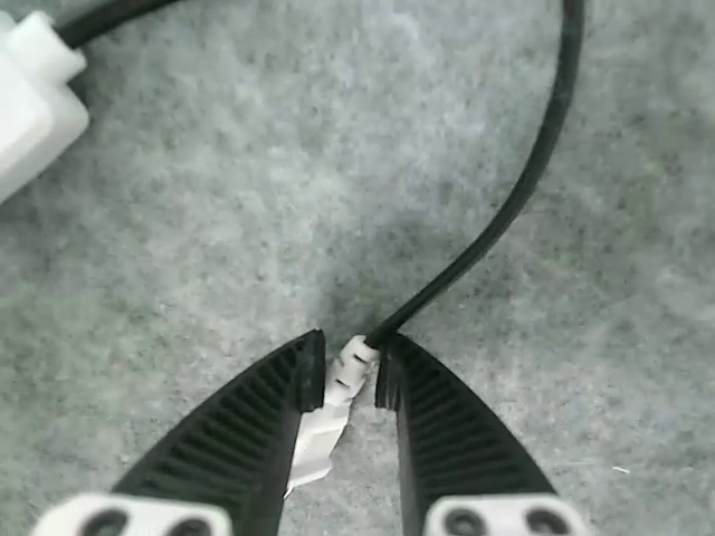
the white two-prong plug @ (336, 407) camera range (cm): 12.6
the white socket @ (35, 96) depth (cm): 9.1
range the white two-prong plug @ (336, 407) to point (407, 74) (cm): 7.9
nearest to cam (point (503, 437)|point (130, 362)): point (503, 437)
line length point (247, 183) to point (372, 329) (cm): 4.5
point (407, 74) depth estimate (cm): 10.2
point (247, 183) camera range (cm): 11.1
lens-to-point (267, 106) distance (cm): 10.5
